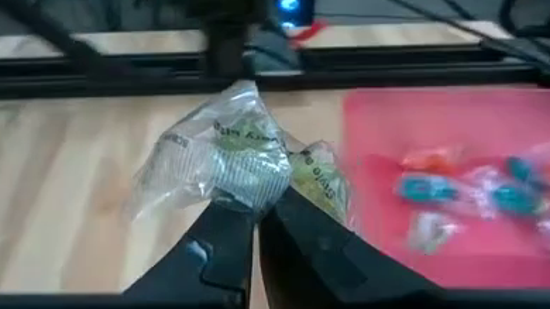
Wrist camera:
distance from camera to pixel 255,33 (cm)?
=> 54.8cm
Work out how far pixel 30,57 is from the camera's viewpoint. (in cm)
=> 57.9cm
When you look at this picture and think about how far things are from the camera, which would you say is nearer, pixel 387,158 or pixel 444,33?
=> pixel 387,158
Distance of pixel 95,225 from the lens (cm)?
=> 36.3cm
20cm: is pixel 200,17 farther than that from the camera? Yes or no?
=> yes
I'd like the distance from the camera to pixel 258,86. (in cm)
=> 53.4cm
Pixel 30,57 is how far from pixel 444,33 (cm)?
=> 57.9cm
